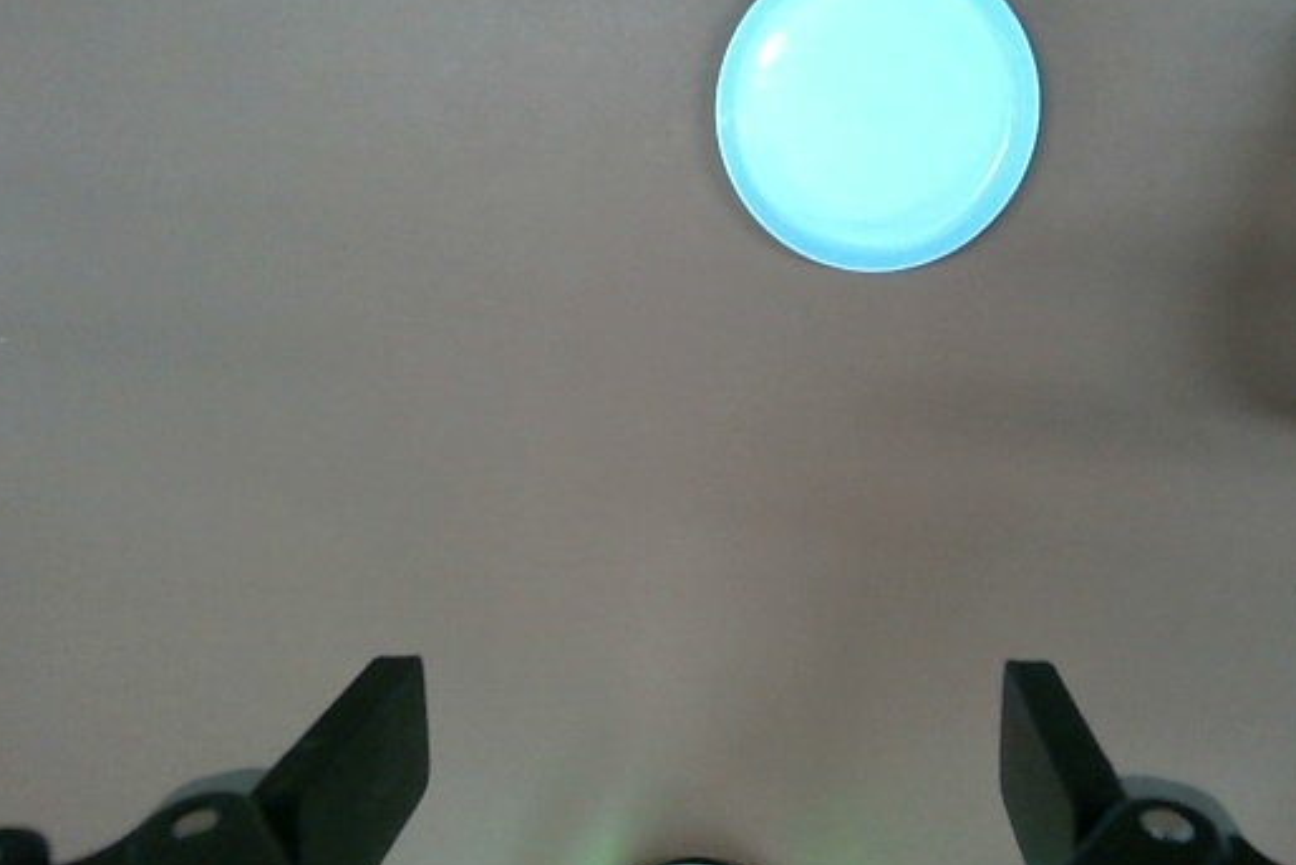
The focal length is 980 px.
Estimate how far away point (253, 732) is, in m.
0.72
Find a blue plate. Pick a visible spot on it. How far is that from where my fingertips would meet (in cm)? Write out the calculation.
Where the fingertips would meet: pixel (713, 715), depth: about 16.4 cm
Blue plate: pixel (881, 84), depth: about 57.0 cm
Ahead = object depth - fingertip depth = 57.0 - 16.4 = 40.6 cm
Right of the fingertips: about 7.3 cm
Down from the fingertips: about -21.5 cm
Distance = sqrt(ahead^2 + right^2 + down^2) = sqrt(40.6^2 + 7.3^2 + (-21.5)^2) = 46.5 cm
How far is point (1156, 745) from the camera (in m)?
0.67
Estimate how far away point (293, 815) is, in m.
0.11
